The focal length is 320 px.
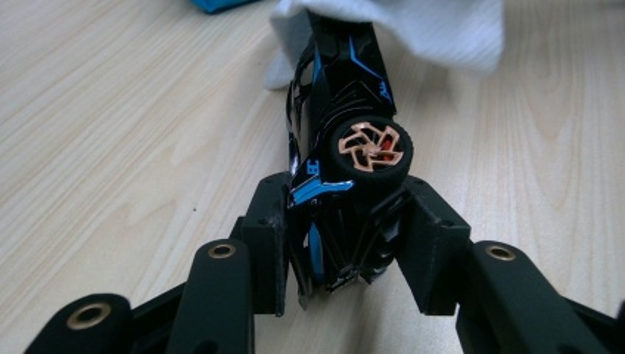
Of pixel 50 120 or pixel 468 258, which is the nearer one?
pixel 468 258

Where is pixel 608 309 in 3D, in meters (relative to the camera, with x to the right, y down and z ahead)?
(0.108, 0.048, 0.116)

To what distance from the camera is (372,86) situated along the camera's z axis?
3.64 inches

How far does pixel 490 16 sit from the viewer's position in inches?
5.94

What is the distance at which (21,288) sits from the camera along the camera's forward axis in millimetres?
133

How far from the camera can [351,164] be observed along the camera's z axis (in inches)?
2.87

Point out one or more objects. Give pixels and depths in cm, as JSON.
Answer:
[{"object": "small black-and-blue toy racing car", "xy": [335, 139], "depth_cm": 7.5}]

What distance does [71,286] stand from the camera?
5.21 inches

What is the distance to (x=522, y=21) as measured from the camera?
8.90 inches

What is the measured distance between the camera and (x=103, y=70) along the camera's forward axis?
0.22 m

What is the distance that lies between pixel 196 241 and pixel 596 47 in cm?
26.6

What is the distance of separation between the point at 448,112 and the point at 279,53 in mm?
116

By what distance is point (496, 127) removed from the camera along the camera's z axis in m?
0.17

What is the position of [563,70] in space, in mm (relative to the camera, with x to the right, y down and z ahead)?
(153, -65, 194)

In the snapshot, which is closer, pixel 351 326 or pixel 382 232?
pixel 382 232

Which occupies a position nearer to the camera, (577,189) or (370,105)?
(370,105)

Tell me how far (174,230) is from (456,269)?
0.12 m

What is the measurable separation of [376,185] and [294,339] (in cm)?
7.6
